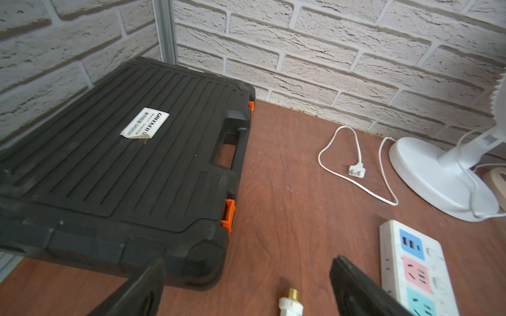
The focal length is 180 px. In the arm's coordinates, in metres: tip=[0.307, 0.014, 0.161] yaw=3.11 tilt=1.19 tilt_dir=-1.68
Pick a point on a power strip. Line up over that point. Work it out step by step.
Power strip: at (415, 277)
Where the gripper would land: (225, 294)
Gap right in the image ≈ 0.253 m
Gap up in the image ≈ 0.019 m
Image right, in the arm's axes = (cos(yaw), sin(yaw)) = (cos(3.11), sin(3.11)) = (-1.000, 0.032)
Image up, in the arm's axes = (-sin(yaw), cos(yaw)) = (-0.032, -1.000)
Move = gap right × image right + gap up × image up = 0.253 × (-1.000, 0.032) + 0.019 × (-0.032, -1.000) = (-0.254, -0.011) m
Target = tip + move = (0.307, 0.014) + (-0.254, -0.011) = (0.053, 0.003) m
Distance to move = √((-0.254)² + (-0.011)²) = 0.254 m
Lined up before the move (within 0.02 m)? 0.254 ≥ 0.02, so no
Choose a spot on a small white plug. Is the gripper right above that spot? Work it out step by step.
Small white plug: at (357, 170)
Where the gripper would land: (225, 294)
Gap right in the image ≈ 0.258 m
Gap up in the image ≈ 0.202 m
Image right, in the arm's axes = (cos(yaw), sin(yaw)) = (cos(3.11), sin(3.11)) = (-1.000, 0.032)
Image up, in the arm's axes = (-sin(yaw), cos(yaw)) = (-0.032, -1.000)
Move = gap right × image right + gap up × image up = 0.258 × (-1.000, 0.032) + 0.202 × (-0.032, -1.000) = (-0.264, -0.194) m
Target = tip + move = (0.307, 0.014) + (-0.264, -0.194) = (0.043, -0.180) m
Distance to move = √((-0.264)² + (-0.194)²) = 0.328 m
Lined up (within 0.02 m)? 0.328 ≥ 0.02, so no
